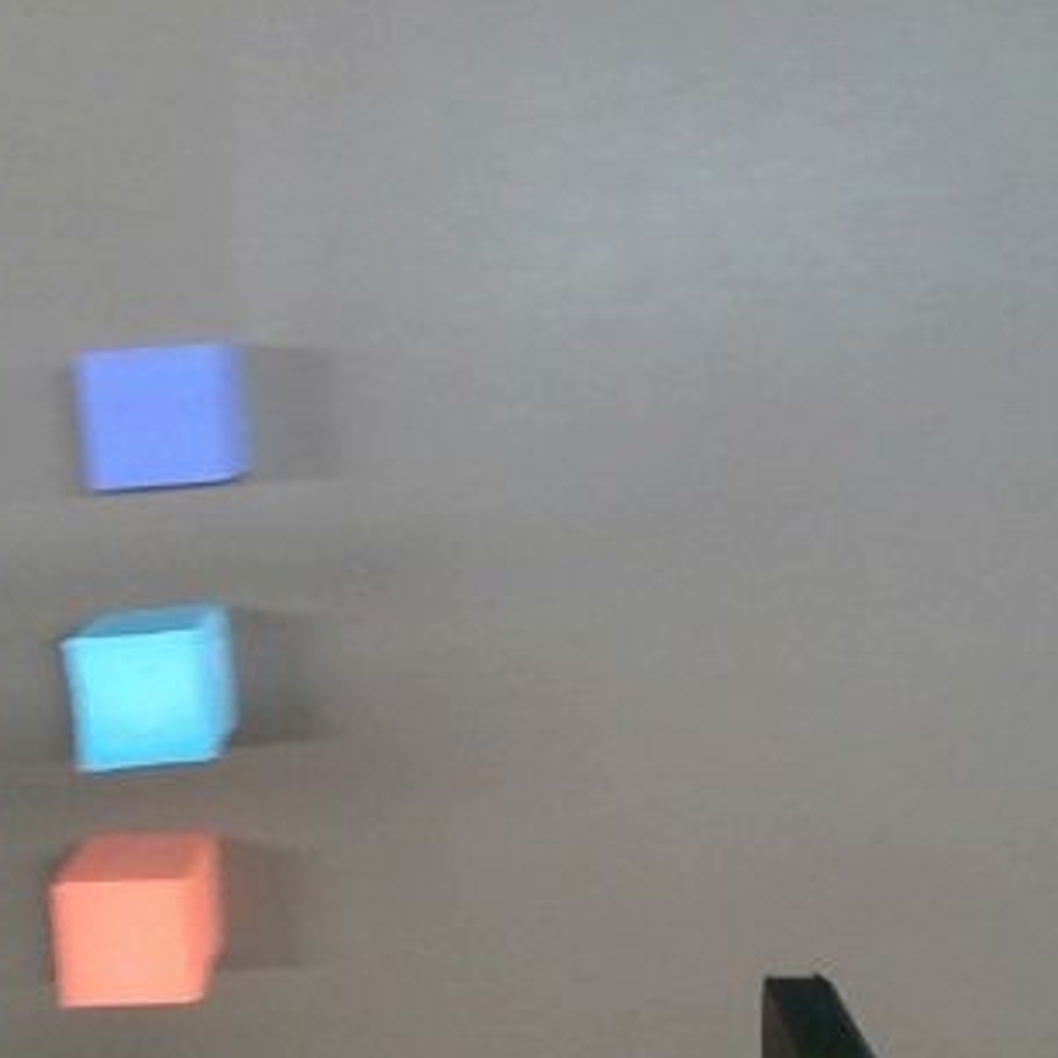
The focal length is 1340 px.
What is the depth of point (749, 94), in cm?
61.3
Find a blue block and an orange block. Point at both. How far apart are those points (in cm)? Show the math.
Blue block: at (163, 408), depth ~ 57.9 cm
Orange block: at (132, 894), depth ~ 61.0 cm
Gap across the image ~ 22.1 cm
Depth gap = 61.0 - 57.9 = 3.1 cm
Straight-line distance = sqrt(gap across the image**2 + depth gap**2) = sqrt(22.1**2 + 3.1**2) = 22.3 cm
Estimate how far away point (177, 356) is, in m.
0.576
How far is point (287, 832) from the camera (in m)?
0.668
